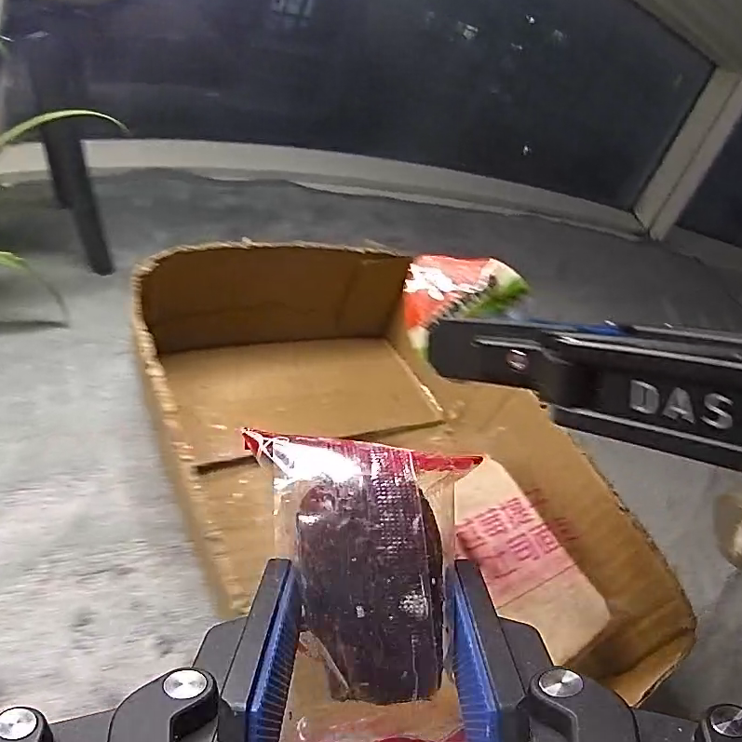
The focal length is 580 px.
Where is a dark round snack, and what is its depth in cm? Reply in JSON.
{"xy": [371, 559], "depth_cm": 11.0}
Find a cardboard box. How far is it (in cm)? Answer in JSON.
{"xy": [292, 341], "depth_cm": 31.7}
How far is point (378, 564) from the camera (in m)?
0.109
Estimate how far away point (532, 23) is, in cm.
45.6
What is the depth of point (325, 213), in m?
0.450
